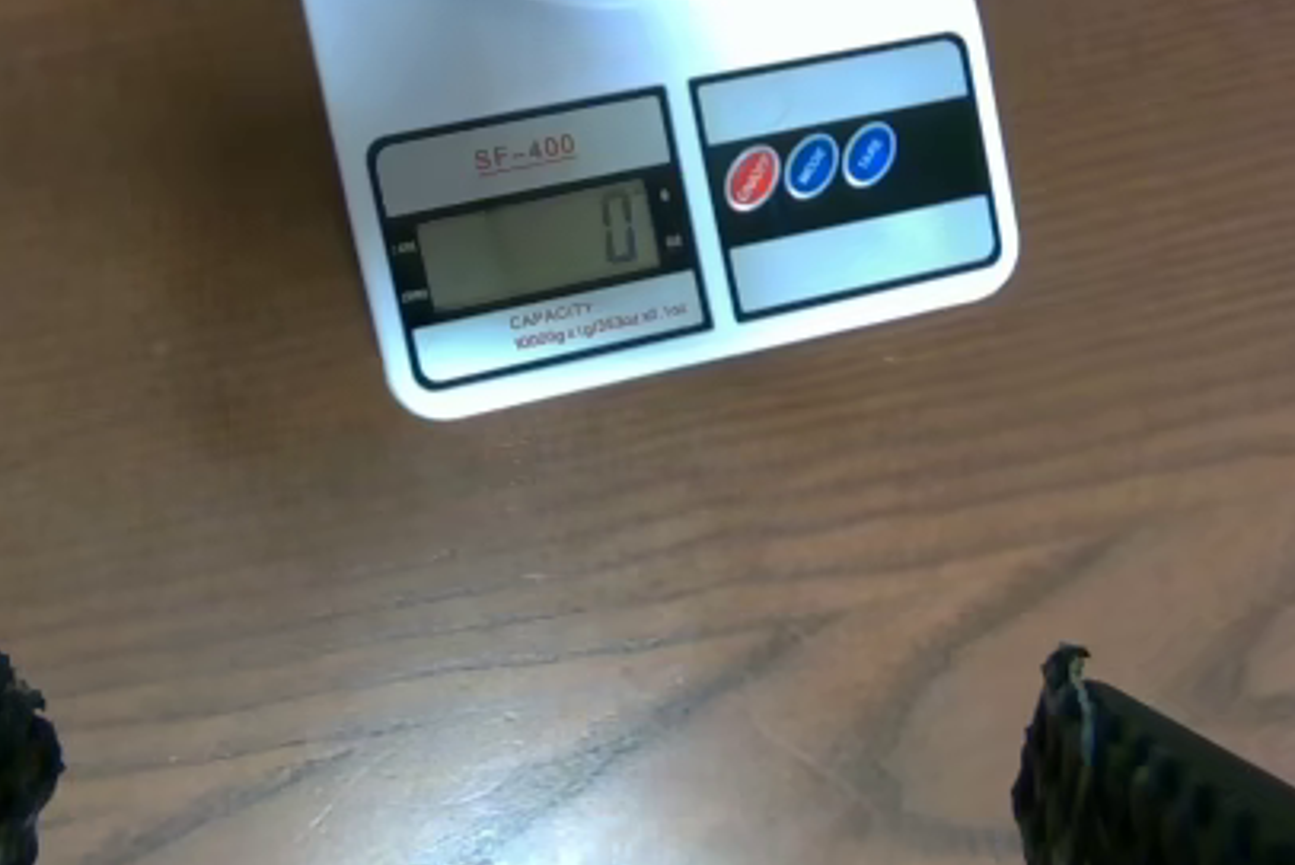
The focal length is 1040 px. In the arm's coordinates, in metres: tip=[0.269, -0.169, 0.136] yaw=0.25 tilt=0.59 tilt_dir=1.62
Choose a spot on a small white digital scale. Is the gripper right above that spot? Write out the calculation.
Small white digital scale: at (668, 132)
Spot straight below the gripper: (454, 592)
Error right in the image ≈ 0.043 m
Error up in the image ≈ 0.101 m
Image right, in the arm's axes = (cos(yaw), sin(yaw)) = (cos(0.25), sin(0.25)) = (0.969, 0.247)
Image up, in the arm's axes = (-sin(yaw), cos(yaw)) = (-0.247, 0.969)
Move = error right × image right + error up × image up = 0.043 × (0.969, 0.247) + 0.101 × (-0.247, 0.969) = (0.017, 0.108) m
New position = tip + move = (0.269, -0.169) + (0.017, 0.108) = (0.286, -0.061) m
Distance to move = √(0.017² + 0.108²) = 0.109 m
Lined up (within 0.02 m)? 0.109 ≥ 0.02, so no
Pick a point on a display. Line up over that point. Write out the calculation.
Display: at (569, 240)
Spot straight below the gripper: (454, 592)
Error right in the image ≈ 0.022 m
Error up in the image ≈ 0.077 m
Image right, in the arm's axes = (cos(yaw), sin(yaw)) = (cos(0.25), sin(0.25)) = (0.969, 0.247)
Image up, in the arm's axes = (-sin(yaw), cos(yaw)) = (-0.247, 0.969)
Move = error right × image right + error up × image up = 0.022 × (0.969, 0.247) + 0.077 × (-0.247, 0.969) = (0.002, 0.080) m
New position = tip + move = (0.269, -0.169) + (0.002, 0.080) = (0.271, -0.089) m
Distance to move = √(0.002² + 0.080²) = 0.080 m
Lined up before the move (within 0.02 m)? 0.080 ≥ 0.02, so no
